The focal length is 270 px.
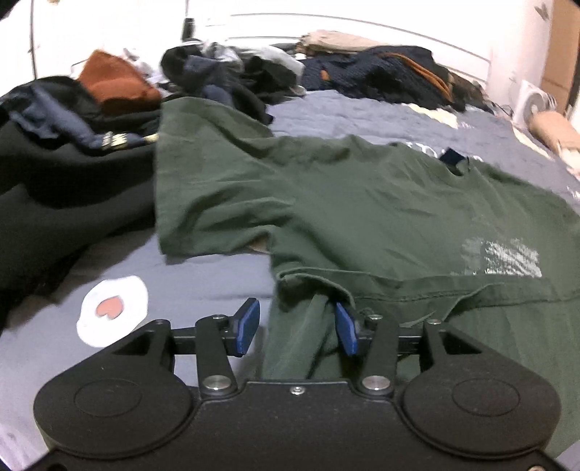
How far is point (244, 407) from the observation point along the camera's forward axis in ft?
0.174

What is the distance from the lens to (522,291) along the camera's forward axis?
19.4 cm

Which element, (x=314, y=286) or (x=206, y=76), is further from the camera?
(x=206, y=76)

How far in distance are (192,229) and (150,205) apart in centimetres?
5.1

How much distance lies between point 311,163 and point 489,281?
0.766 ft

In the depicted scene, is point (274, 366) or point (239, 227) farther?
point (239, 227)

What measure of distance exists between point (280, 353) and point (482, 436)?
132 millimetres

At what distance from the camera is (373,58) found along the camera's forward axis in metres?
0.668

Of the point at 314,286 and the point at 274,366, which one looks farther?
the point at 314,286

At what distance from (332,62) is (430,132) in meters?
0.502

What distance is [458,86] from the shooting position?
2.701 feet

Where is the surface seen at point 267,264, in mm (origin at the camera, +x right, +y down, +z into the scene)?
(-25, 21, 221)

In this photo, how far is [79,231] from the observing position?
0.571ft

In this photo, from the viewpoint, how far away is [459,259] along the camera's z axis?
9.09 inches

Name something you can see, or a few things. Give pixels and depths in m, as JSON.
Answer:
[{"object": "green T-shirt", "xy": [362, 202], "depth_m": 0.279}, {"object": "pink heart", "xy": [110, 308], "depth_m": 0.174}, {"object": "rust-coloured garment", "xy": [116, 83], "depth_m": 0.270}, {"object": "grey quilt", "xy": [203, 275], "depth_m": 0.210}, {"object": "white headboard", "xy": [362, 32], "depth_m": 1.211}]

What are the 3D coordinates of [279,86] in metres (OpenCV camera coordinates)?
(-0.042, -0.359, 0.562)

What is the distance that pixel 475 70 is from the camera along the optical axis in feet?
4.028

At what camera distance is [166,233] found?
210mm
